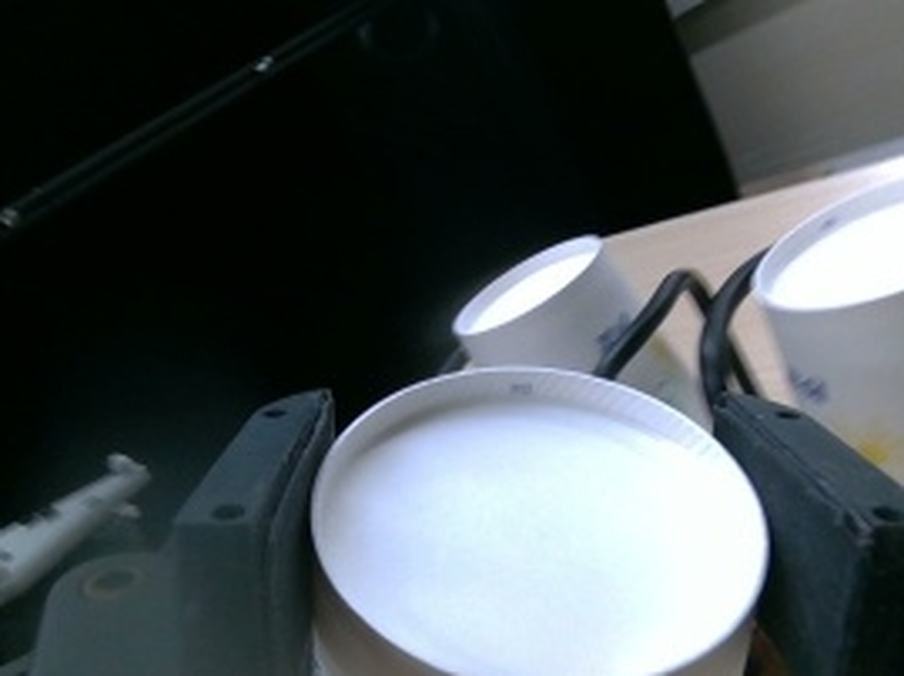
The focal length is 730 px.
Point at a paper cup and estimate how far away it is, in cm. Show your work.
Location: (540, 520)
Edge pixels: (319, 585), (761, 585)
Span in the image = 761 - 319 = 442 px
Real span: about 4.7 cm
Depth = focal length * real span / span in the image = 730 * 4.7 / 442 = 7.8 cm
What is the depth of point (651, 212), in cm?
143.3
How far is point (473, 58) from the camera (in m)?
1.369
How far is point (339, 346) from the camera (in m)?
1.340
